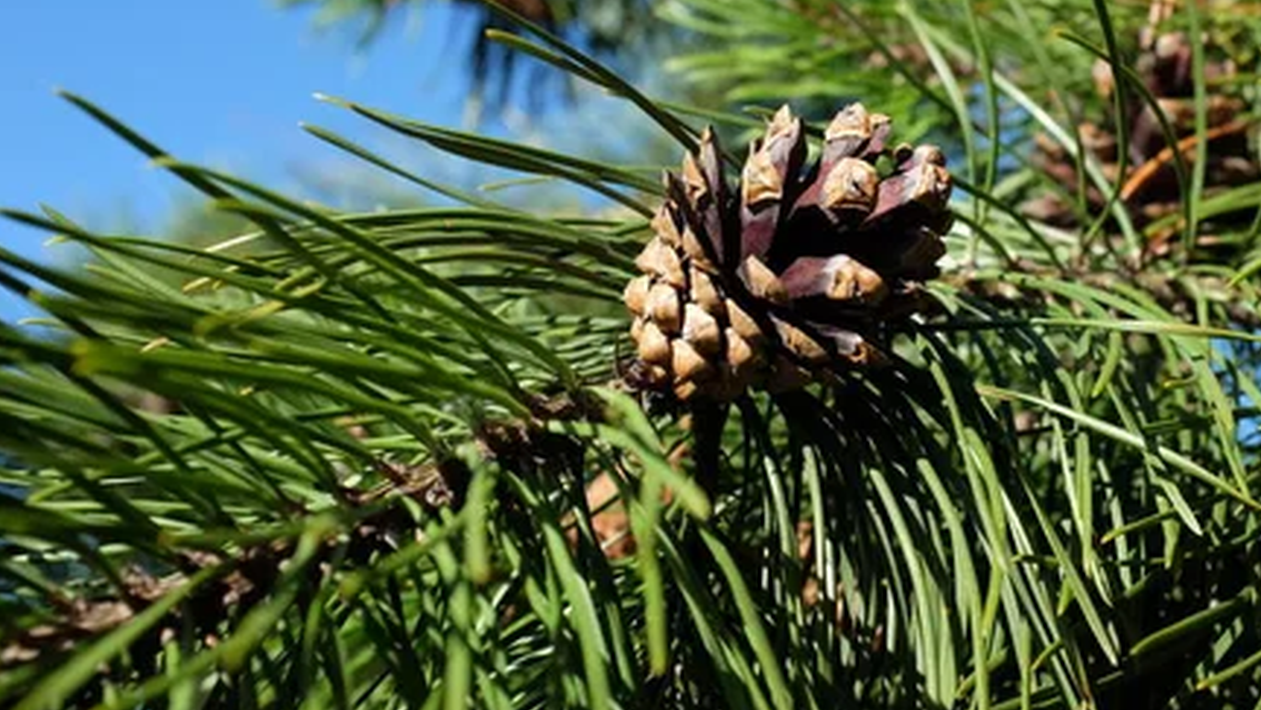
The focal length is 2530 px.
Looking at the picture, what's the actual width of the pine cone at 786,258? [m]

In reality, the pine cone at 786,258 is 0.037 metres wide.

Depth reading at the pine cone at 786,258? [m]

The pine cone at 786,258 lies at roughly 0.339 metres from the camera.

